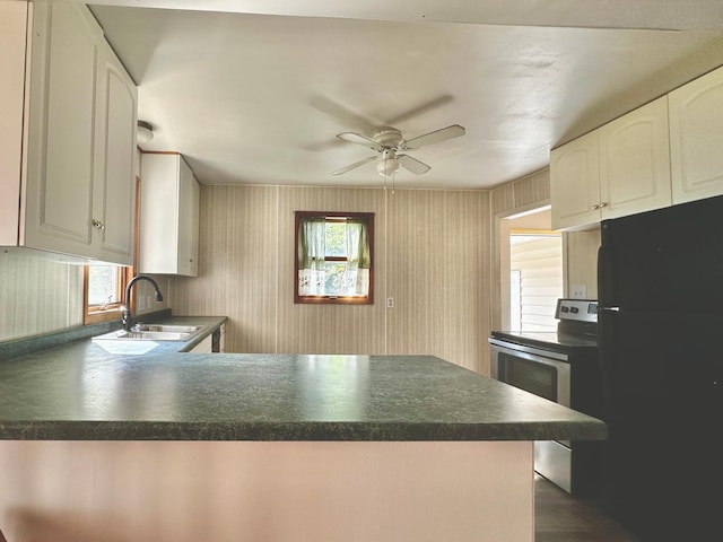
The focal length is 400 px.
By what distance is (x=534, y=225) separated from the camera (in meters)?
4.69

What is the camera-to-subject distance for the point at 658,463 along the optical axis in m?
1.77

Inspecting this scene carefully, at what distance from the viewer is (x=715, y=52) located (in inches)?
65.5

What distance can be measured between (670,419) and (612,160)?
1.46m

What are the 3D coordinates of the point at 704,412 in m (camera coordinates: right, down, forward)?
(1.37, 0.57, 1.58)

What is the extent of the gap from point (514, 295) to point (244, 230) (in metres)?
3.79

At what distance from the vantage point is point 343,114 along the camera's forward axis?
228 centimetres

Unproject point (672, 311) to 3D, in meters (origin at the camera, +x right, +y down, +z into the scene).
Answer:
(1.35, 0.17, 1.72)

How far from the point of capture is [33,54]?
1119 millimetres

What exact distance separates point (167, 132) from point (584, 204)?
2.76m

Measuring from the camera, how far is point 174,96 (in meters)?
2.08

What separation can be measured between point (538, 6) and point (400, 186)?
2.94 metres

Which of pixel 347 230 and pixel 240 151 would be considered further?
pixel 347 230

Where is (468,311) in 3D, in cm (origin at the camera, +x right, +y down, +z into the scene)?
(112, 42, 414)

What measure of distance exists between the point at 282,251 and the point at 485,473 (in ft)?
10.6

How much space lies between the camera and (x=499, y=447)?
97 cm

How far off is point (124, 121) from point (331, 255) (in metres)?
2.43

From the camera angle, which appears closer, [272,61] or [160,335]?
[272,61]

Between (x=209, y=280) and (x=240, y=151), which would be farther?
(x=209, y=280)

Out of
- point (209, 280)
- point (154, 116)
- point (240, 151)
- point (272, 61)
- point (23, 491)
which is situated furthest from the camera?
point (209, 280)

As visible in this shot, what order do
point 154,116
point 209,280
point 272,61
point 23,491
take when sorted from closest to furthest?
point 23,491
point 272,61
point 154,116
point 209,280

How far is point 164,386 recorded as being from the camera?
1.12m

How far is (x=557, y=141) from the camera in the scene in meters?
2.75
